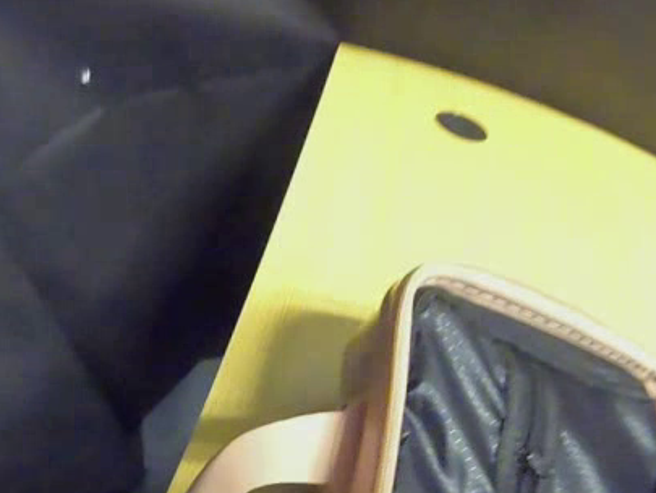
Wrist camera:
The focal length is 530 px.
* **farther object (the point at (23, 64) | the point at (298, 112)):** point at (298, 112)
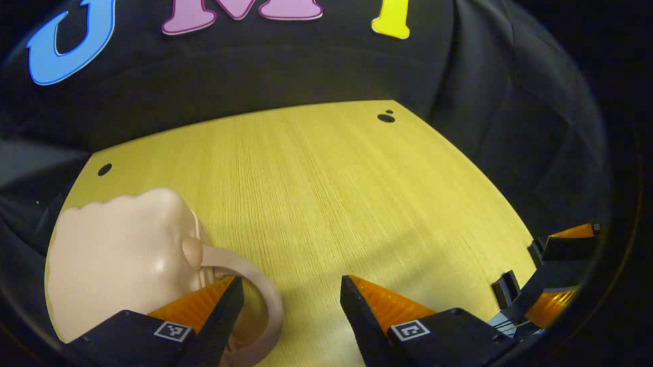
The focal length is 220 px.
* **farther object (the point at (215, 72) | the case seen at (121, 251)):** point at (215, 72)
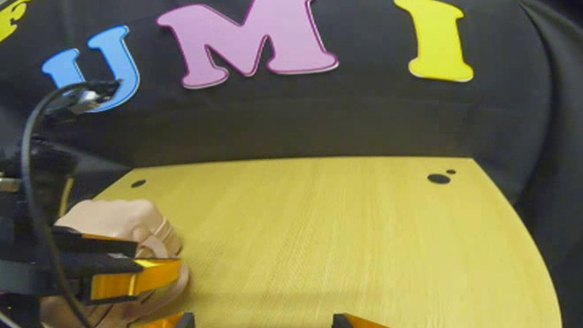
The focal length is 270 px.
* **farther object (the point at (88, 301) | the case seen at (122, 223)):** case seen at (122, 223)
